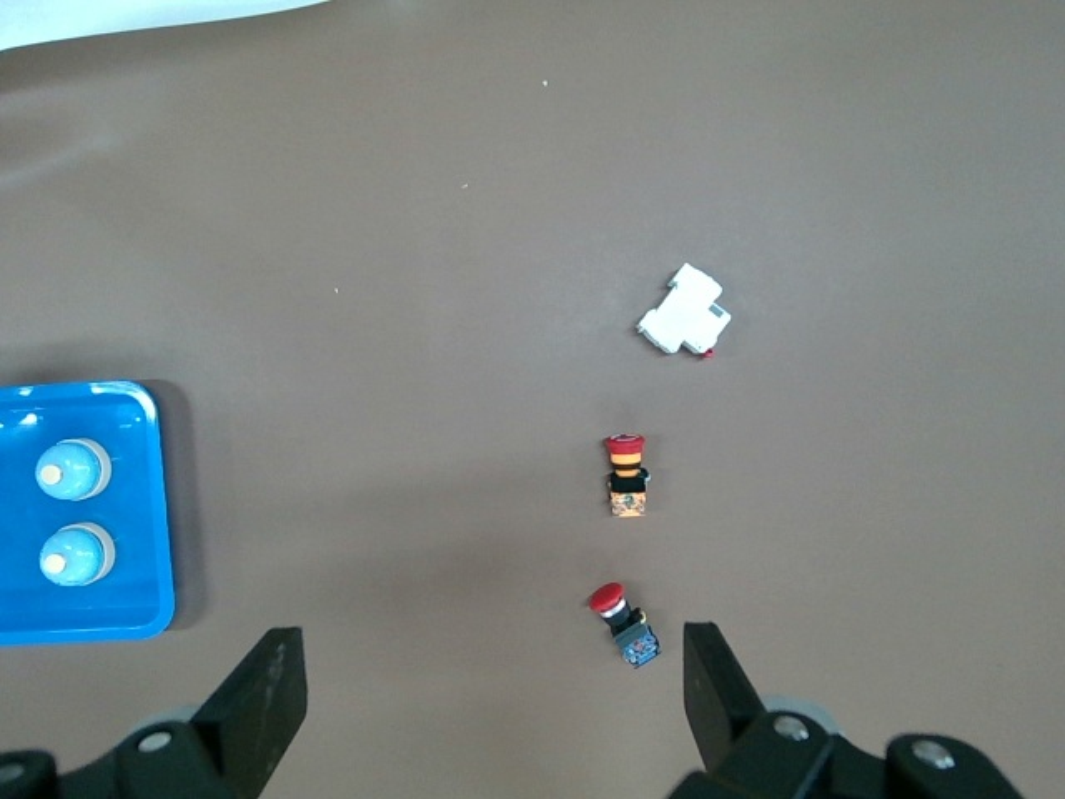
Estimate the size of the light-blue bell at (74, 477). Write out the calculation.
Real size ~ 6.0 cm
Edge pixels: (74, 440), (74, 500)
Size in pixels = 500 - 440 = 60 px
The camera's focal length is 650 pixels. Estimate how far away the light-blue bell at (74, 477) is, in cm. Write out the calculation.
Distance from the camera = focal length * real size / size in pixels = 650 * 6.0 / 60 = 65.0 cm
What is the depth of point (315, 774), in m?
0.683
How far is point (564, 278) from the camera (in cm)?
64.4
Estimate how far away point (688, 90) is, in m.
0.629
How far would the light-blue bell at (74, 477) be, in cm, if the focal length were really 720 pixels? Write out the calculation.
Distance from the camera = focal length * real size / size in pixels = 720 * 6.0 / 60 = 72.0 cm
